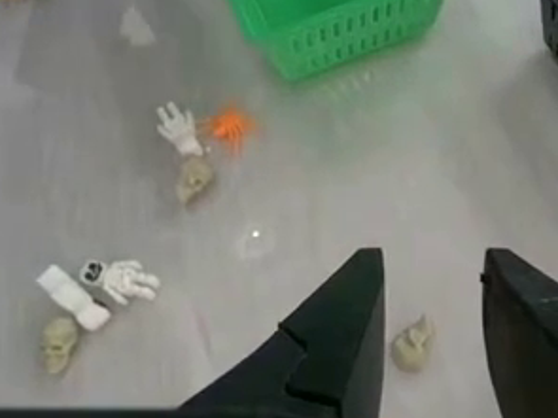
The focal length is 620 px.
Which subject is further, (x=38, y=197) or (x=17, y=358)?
(x=38, y=197)

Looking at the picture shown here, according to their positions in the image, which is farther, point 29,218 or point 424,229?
point 29,218

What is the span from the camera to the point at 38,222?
0.33m

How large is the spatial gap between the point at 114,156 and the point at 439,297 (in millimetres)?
182

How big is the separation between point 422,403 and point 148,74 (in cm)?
22.7

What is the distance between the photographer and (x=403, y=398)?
0.854 feet

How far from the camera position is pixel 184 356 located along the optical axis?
288 millimetres

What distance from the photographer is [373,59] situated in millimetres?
332

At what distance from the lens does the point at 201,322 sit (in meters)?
0.29

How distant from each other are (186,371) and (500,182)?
0.17 meters

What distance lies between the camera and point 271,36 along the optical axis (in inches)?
11.13

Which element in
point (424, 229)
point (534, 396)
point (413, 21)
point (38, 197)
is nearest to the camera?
point (534, 396)

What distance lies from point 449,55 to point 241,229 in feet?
0.48

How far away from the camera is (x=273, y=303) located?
0.947ft

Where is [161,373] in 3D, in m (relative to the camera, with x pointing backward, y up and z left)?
(-0.287, -0.072, 0.050)

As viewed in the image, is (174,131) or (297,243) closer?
(297,243)

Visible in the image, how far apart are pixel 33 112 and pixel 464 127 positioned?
233 mm

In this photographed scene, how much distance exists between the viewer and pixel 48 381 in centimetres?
29.6

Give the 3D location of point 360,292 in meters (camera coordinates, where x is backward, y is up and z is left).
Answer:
(-0.086, -0.012, -0.012)

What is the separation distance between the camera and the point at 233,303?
0.29 meters

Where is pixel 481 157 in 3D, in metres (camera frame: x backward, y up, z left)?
(-0.296, 0.026, -0.102)

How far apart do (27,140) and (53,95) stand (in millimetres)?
30

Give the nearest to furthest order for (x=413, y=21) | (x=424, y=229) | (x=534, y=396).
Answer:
(x=534, y=396) → (x=424, y=229) → (x=413, y=21)
